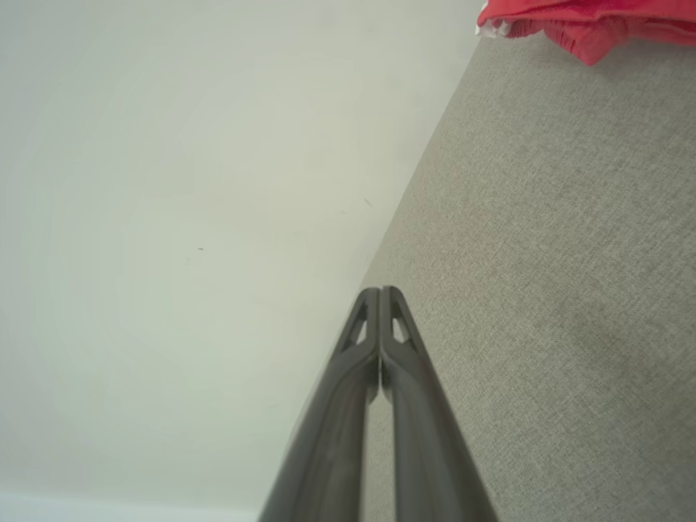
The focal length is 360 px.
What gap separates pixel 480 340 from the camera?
0.693 ft

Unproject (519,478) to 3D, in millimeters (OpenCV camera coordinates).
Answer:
(83, 106, 157)

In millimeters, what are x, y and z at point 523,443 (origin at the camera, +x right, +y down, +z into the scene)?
(86, 90, 161)

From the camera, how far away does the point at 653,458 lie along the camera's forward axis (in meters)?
0.110

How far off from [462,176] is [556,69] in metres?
0.109

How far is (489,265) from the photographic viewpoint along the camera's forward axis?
22.8cm

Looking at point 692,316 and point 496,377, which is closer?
point 692,316

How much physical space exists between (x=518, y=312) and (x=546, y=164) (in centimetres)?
9.3

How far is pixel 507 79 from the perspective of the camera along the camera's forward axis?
0.988ft

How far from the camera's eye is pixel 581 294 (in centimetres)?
15.5

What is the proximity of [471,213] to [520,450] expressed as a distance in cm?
17.7

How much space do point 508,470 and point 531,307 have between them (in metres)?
0.085

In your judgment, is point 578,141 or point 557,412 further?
point 578,141

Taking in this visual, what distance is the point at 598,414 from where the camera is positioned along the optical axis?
0.132m

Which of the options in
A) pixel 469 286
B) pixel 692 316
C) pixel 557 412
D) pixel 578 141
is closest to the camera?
pixel 692 316

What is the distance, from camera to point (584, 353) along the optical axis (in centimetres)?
14.6

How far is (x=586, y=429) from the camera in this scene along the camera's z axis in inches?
5.32

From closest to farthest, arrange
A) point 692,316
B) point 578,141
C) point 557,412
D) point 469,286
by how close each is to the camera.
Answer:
point 692,316
point 557,412
point 578,141
point 469,286

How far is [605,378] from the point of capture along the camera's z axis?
134 millimetres

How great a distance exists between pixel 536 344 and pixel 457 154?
0.236 m

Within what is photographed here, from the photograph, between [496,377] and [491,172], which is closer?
[496,377]

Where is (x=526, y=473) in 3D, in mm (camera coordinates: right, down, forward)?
(85, 102, 154)

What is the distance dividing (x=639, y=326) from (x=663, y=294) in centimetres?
1.5
